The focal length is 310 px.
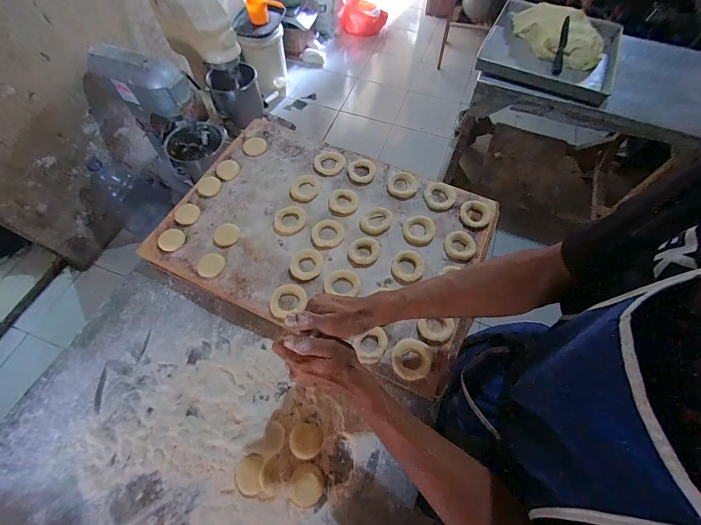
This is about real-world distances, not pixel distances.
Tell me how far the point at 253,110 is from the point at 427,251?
64.80 inches

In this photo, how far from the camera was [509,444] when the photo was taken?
37.0cm

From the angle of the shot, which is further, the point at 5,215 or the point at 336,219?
the point at 5,215

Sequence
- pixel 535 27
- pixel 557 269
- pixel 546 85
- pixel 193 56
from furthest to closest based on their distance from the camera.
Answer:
pixel 193 56
pixel 535 27
pixel 546 85
pixel 557 269

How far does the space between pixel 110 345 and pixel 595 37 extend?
6.448 feet

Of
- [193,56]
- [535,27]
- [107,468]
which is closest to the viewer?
[107,468]

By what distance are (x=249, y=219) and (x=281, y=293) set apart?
180 mm

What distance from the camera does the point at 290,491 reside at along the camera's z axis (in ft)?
1.46

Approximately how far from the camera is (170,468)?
0.46m

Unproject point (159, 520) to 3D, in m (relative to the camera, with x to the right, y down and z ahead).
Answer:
(-0.271, 0.367, 0.434)

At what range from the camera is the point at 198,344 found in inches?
21.49

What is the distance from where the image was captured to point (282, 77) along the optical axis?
2.20 meters

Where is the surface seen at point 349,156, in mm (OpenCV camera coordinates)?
(-2, -241, 692)

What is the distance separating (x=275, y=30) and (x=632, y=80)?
2.06 metres

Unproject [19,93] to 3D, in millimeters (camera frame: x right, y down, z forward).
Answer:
(-1358, -693, 1256)

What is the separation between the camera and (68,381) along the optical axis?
509 millimetres

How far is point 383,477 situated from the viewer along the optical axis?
0.46 m

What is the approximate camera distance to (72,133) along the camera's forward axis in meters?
1.43

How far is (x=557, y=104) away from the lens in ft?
3.97

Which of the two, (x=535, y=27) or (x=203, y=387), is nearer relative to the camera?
(x=203, y=387)

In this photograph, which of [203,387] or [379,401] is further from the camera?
[203,387]

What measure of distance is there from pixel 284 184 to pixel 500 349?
0.52m

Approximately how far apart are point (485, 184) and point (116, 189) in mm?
1880
